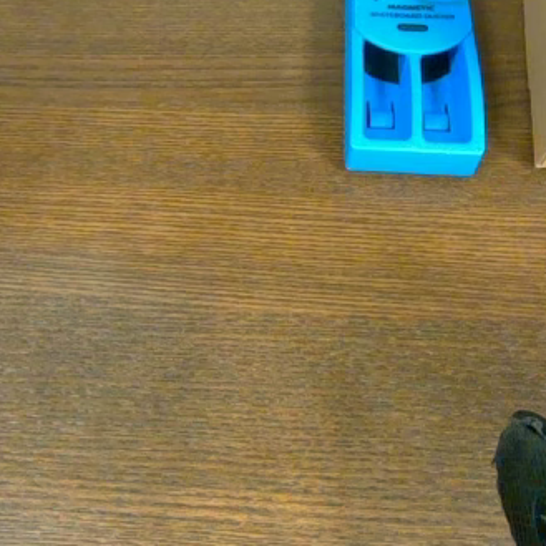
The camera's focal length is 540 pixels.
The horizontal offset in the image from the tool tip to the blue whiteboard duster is 7 cm right.
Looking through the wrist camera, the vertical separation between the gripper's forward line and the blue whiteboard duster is 4 cm up.
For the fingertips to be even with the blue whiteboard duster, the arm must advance 16 cm.
